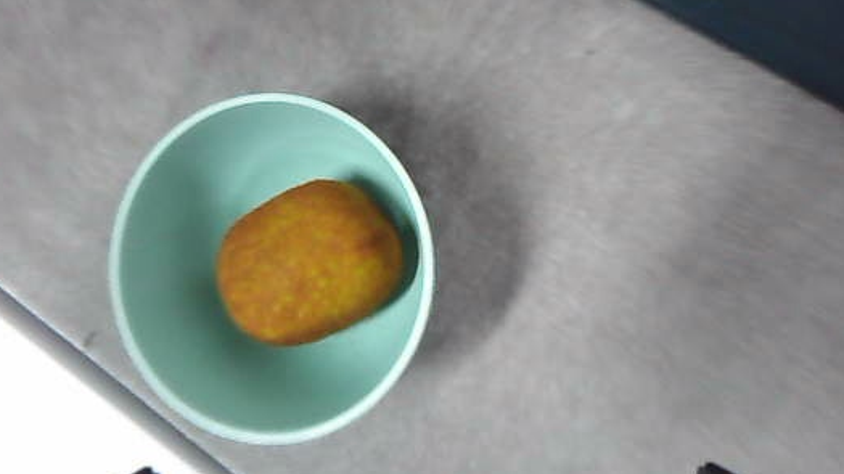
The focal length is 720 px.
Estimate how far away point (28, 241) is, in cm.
33.7
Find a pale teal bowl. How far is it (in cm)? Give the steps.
Pixel: (251, 147)
Opposite edges: (271, 93), (271, 444)
Apparent size = 444 - 93 = 351 px
True size ≈ 12.0 cm
Depth = focal length * true size / apparent size = 720 * 12.0 / 351 = 24.6 cm
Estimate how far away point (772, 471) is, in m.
0.263
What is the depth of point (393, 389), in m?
0.297
